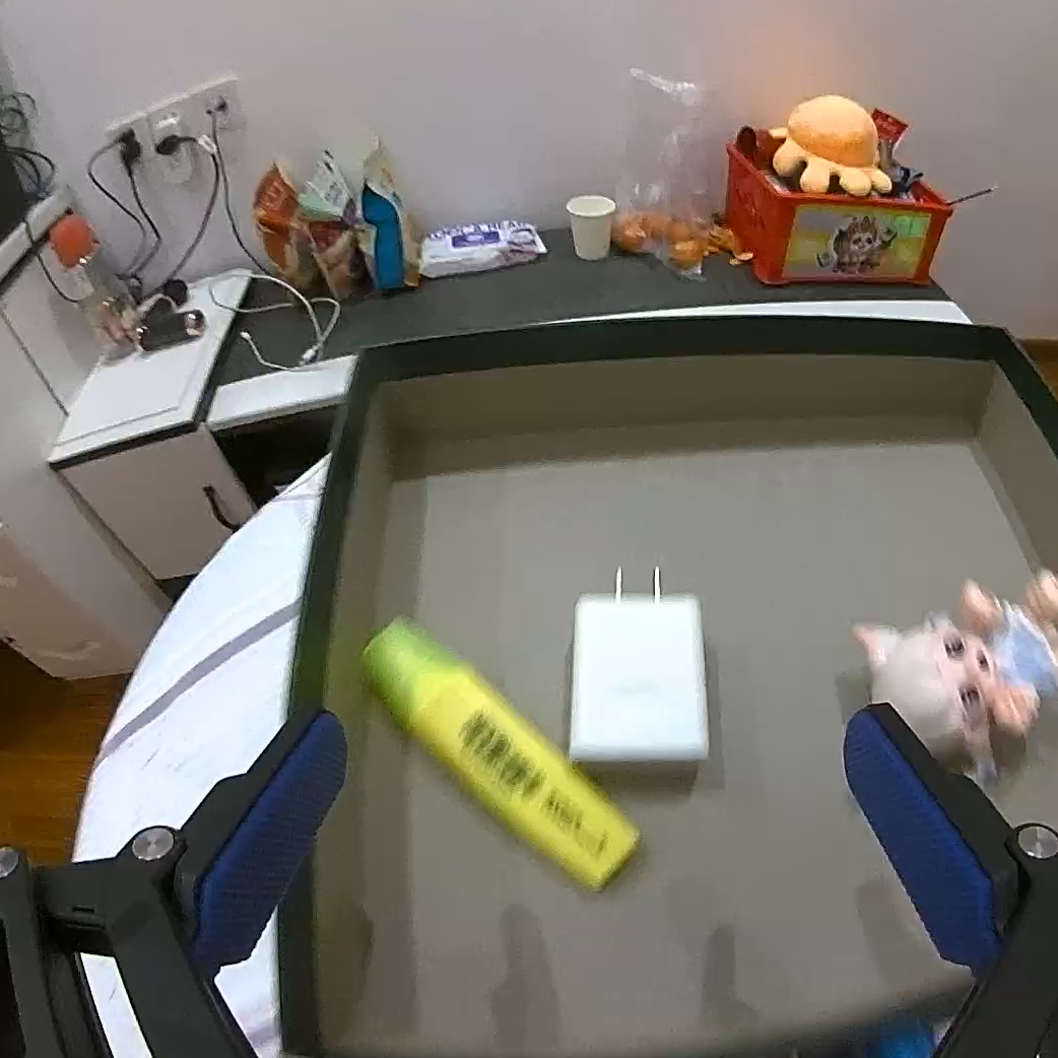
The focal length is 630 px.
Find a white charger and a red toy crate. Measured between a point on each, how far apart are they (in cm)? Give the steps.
White charger: pixel (641, 654), depth ≈ 18.5 cm
Red toy crate: pixel (804, 237), depth ≈ 82.9 cm
Gap across the image ≈ 57.1 cm
Depth gap = 82.9 - 18.5 = 64.4 cm
Straight-line distance = sqrt(gap across the image^2 + depth gap^2) = sqrt(57.1^2 + 64.4^2) = 86.1 cm
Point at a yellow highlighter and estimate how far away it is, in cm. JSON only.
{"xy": [438, 700], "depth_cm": 18.3}
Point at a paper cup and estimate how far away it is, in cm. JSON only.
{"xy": [590, 209], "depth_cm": 88.2}
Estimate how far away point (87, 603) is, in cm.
76.8
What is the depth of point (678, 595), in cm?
22.3
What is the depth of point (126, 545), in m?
0.880
